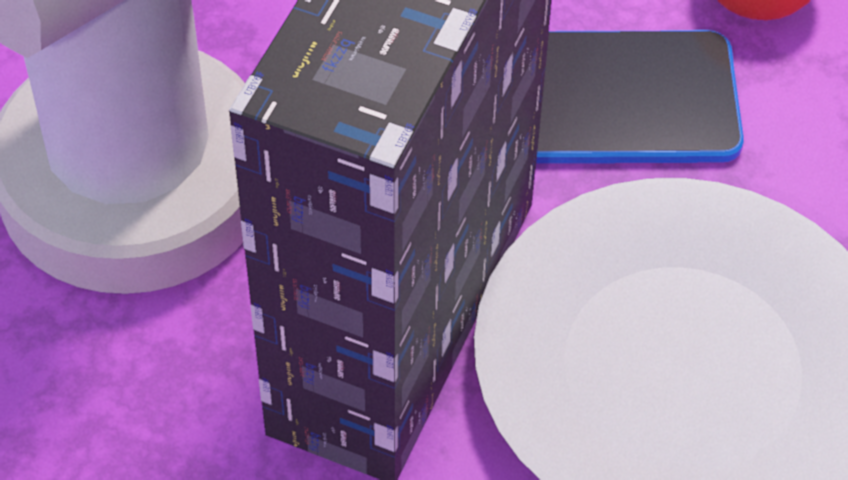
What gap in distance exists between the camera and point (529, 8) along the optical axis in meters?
0.739

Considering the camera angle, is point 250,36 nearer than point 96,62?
No

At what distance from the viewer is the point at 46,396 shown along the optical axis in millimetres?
828

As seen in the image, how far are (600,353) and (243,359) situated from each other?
0.154 metres

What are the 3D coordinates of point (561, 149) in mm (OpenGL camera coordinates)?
(63, 42, -897)

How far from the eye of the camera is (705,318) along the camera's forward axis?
2.788 feet

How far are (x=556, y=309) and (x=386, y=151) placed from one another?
0.236m

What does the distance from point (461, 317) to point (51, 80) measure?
0.195 metres

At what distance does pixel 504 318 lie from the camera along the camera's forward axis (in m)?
0.836

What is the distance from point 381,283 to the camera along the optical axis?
0.685m

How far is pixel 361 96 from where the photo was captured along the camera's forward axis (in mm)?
643

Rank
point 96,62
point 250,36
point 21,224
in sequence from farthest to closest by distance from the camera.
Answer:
point 250,36, point 21,224, point 96,62

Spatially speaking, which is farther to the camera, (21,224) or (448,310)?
(21,224)

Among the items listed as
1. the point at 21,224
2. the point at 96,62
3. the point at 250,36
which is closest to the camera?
the point at 96,62

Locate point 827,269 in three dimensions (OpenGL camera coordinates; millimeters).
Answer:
(177, -13, -852)

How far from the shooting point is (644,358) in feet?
2.748

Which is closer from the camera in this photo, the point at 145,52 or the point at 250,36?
the point at 145,52

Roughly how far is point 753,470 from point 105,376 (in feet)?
0.908

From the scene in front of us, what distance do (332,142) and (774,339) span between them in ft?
0.950

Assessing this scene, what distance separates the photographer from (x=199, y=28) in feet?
3.109

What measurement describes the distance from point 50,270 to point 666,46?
310mm

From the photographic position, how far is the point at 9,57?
3.070ft

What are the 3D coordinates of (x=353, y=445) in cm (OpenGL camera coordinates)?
(-2.9, -8.4, -79.2)
